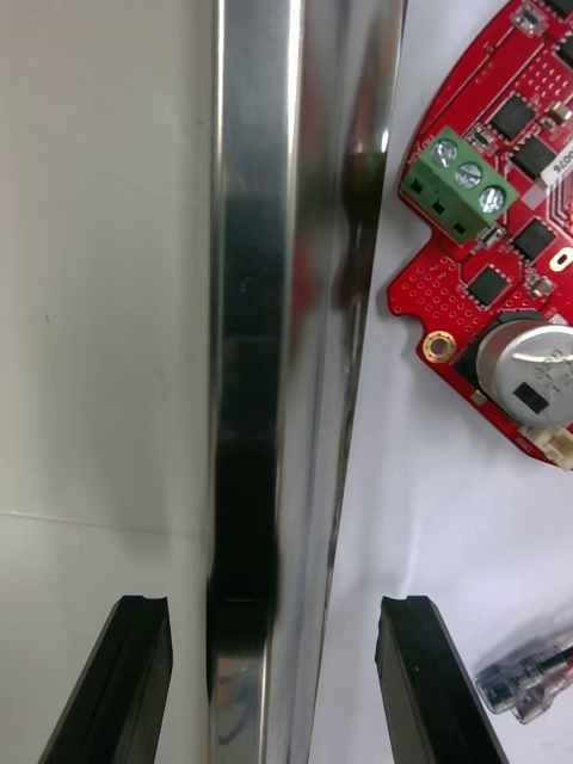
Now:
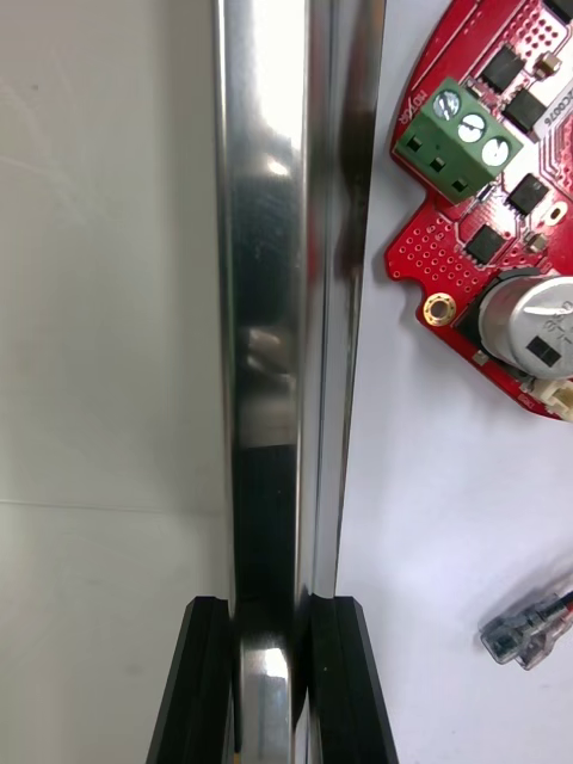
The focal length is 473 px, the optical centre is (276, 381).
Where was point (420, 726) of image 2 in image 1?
out of view
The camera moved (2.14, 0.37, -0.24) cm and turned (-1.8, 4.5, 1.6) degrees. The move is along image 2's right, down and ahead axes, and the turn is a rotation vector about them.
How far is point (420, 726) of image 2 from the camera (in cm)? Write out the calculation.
In image 1: out of view, so can't triangulate
Depth: about 14.1 cm
